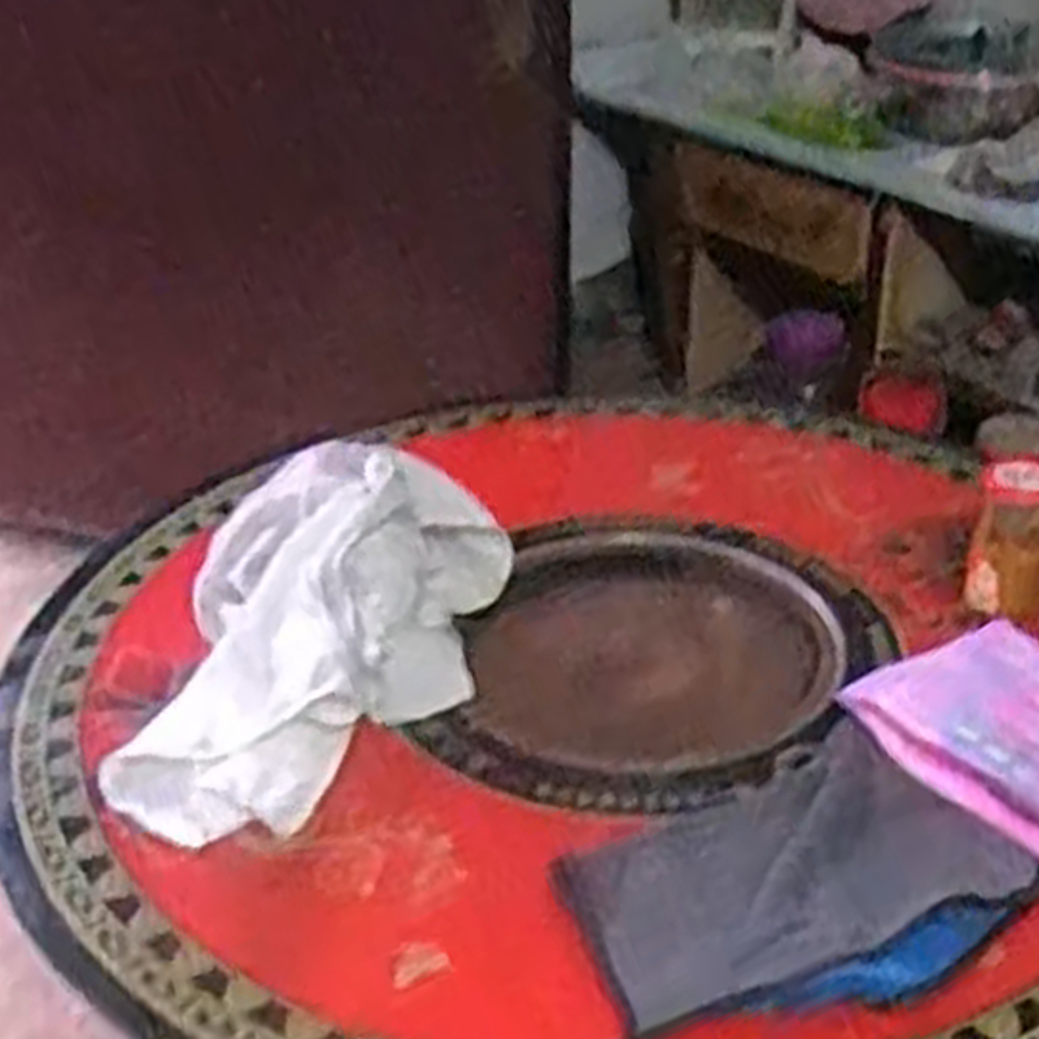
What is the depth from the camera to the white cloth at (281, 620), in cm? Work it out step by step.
Edge pixels: (391, 445), (192, 850)
Physical size across the view ~ 31.1 cm
Size in pixels = sqrt((391 - 192)**2 + (850 - 445)**2) = 451 px
Focal length ~ 1490 px
Depth = focal length * physical size / size in pixels = 1490 * 31.1 / 451 = 102.7 cm
